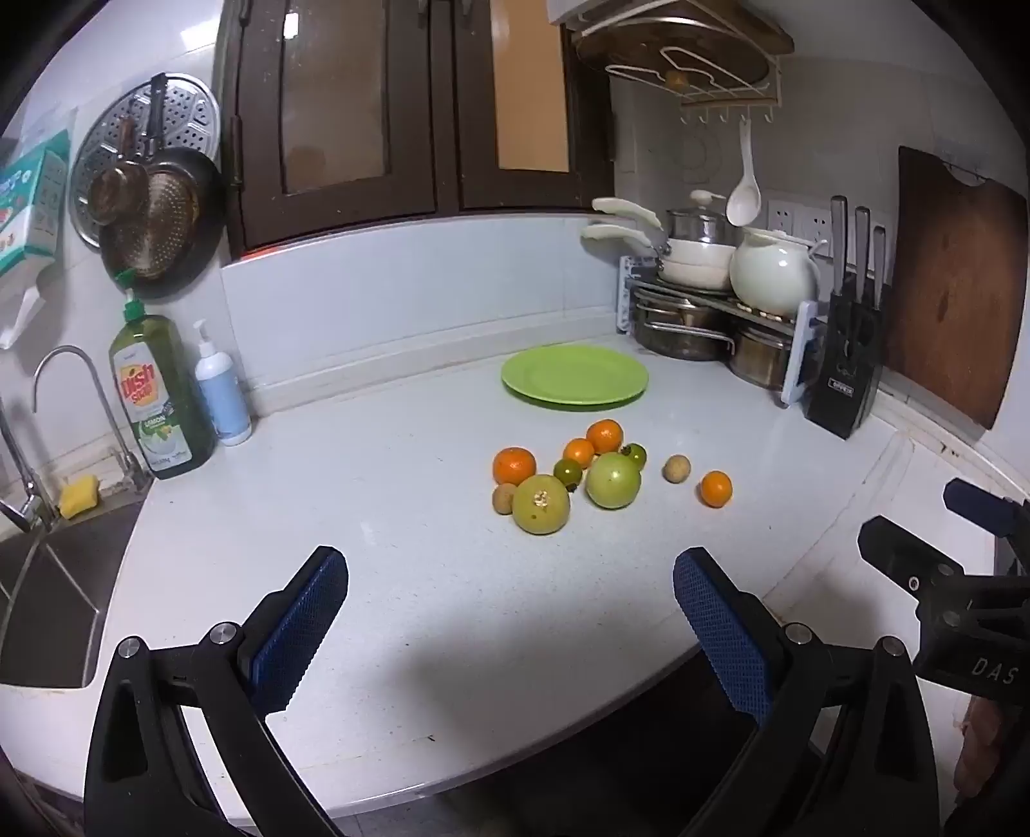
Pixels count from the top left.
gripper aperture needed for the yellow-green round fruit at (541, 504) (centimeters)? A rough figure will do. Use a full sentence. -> From the image, the width of the yellow-green round fruit at (541, 504) is estimated at 5 cm.
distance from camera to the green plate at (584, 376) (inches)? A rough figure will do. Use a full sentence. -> The distance from the camera to the green plate at (584, 376) is 23 in.
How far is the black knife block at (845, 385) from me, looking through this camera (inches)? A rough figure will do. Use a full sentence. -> The distance from the camera to the black knife block at (845, 385) is 16 in.
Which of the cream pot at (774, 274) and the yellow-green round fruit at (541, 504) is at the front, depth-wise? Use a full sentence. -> Looking at the cream pot at (774, 274) and the yellow-green round fruit at (541, 504), the camera sits closer to the yellow-green round fruit.
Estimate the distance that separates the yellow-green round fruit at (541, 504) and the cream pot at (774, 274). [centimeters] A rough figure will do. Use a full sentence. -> The cream pot at (774, 274) lies at a distance from the yellow-green round fruit at (541, 504) of about 48 cm.
